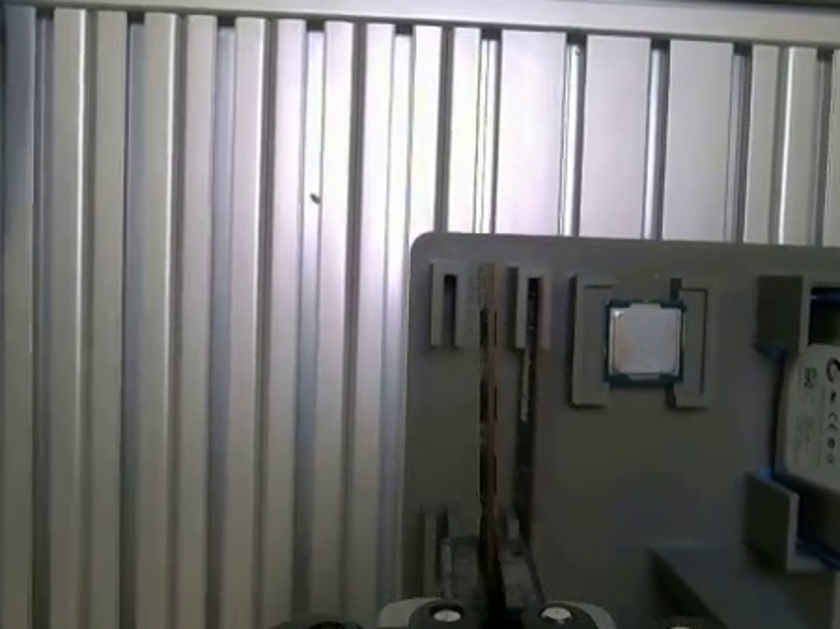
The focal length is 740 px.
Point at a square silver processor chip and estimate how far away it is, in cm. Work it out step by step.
Pixel: (644, 355)
Endpoints: (644, 301), (644, 383)
Size in the image = 383 - 301 = 82 px
True size ≈ 3.7 cm
Distance = focal length * true size / size in the image = 740 * 3.7 / 82 = 33.4 cm
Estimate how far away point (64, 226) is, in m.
0.329
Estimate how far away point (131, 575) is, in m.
0.339
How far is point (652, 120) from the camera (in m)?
0.340
